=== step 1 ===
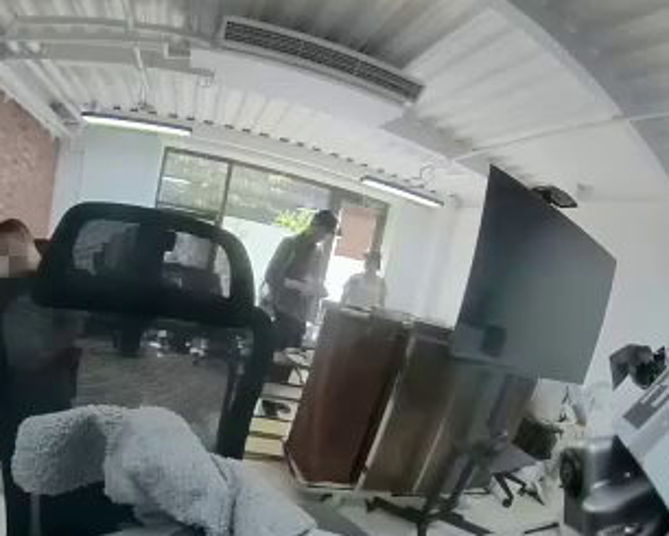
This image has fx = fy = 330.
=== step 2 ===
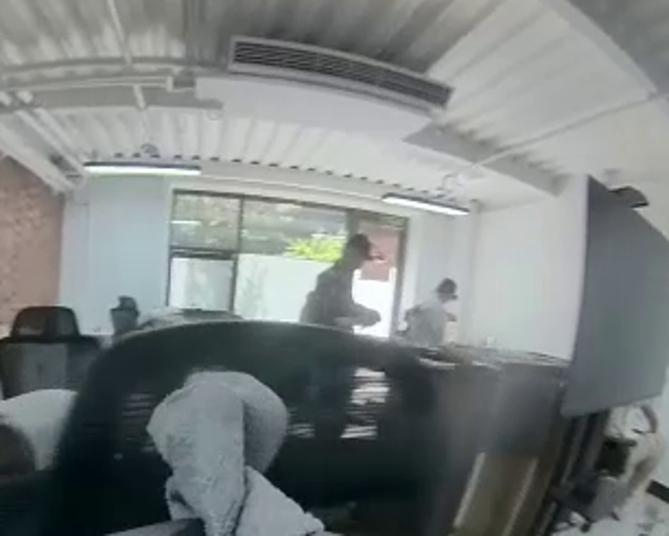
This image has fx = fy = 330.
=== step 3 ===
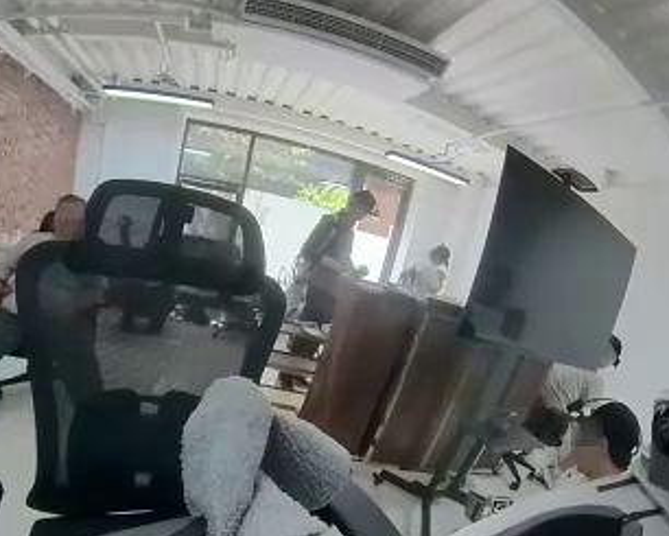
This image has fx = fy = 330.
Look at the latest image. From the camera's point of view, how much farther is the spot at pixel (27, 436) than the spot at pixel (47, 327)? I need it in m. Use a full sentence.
Along the depth axis, the spot at pixel (27, 436) lies beyond the spot at pixel (47, 327) by 0.51 meters.
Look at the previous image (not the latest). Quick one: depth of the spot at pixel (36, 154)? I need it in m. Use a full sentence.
The spot at pixel (36, 154) is at a depth of 2.09 meters.
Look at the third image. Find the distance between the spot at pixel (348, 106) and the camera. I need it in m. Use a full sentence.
The spot at pixel (348, 106) sits 3.46 meters from the camera.
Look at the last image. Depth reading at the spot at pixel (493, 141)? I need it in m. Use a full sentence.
The picture puts the spot at pixel (493, 141) at a depth of 3.22 meters.
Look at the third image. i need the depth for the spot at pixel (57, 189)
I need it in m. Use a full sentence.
Relative to the camera, the spot at pixel (57, 189) sits at a depth of 2.83 meters.
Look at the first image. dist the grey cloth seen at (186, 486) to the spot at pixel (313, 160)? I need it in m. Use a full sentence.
The distance from the grey cloth seen at (186, 486) to the spot at pixel (313, 160) is 4.19 meters.
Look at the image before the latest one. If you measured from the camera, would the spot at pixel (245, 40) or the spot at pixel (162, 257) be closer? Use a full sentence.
Depth-wise, of the spot at pixel (245, 40) and the spot at pixel (162, 257), the nearer is the spot at pixel (245, 40).
